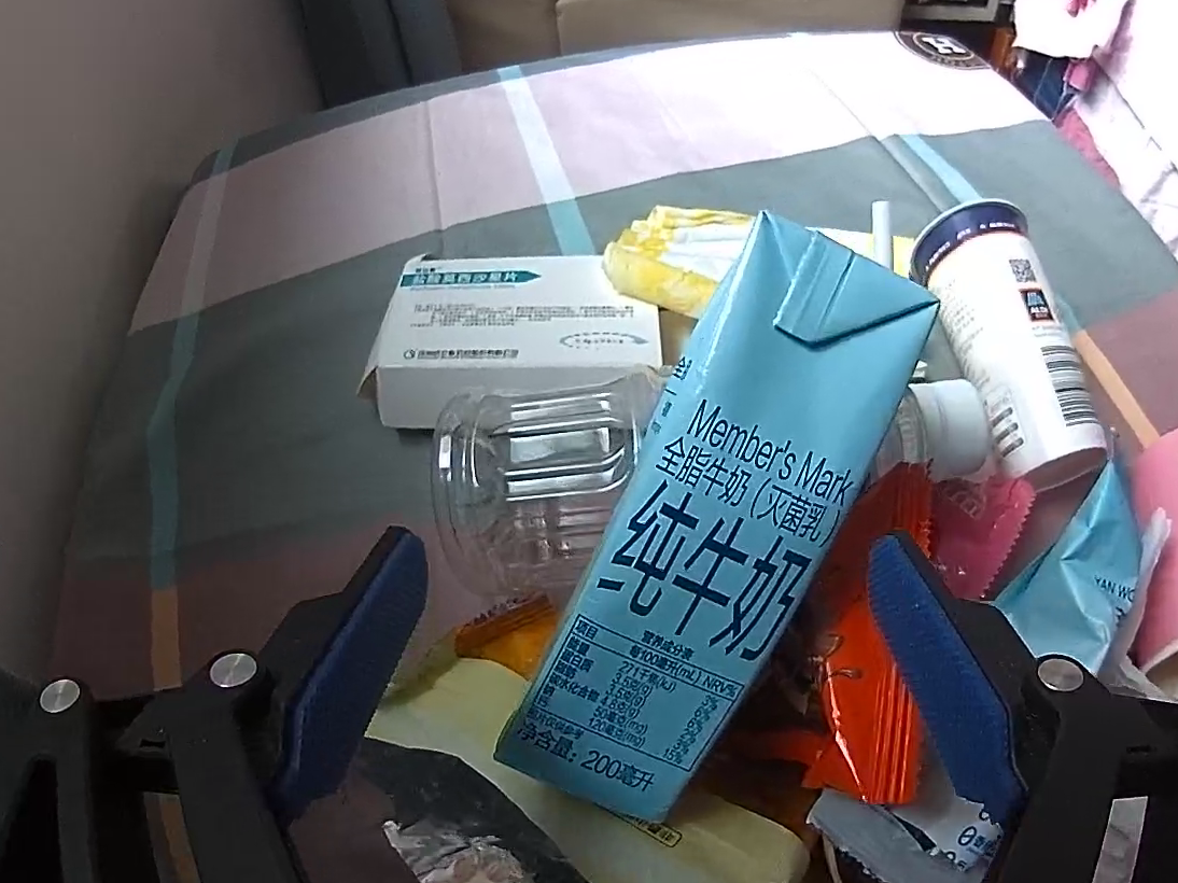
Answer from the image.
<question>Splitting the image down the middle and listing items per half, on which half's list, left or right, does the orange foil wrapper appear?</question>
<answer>right</answer>
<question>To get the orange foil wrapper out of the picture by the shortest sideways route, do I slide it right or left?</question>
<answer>right</answer>
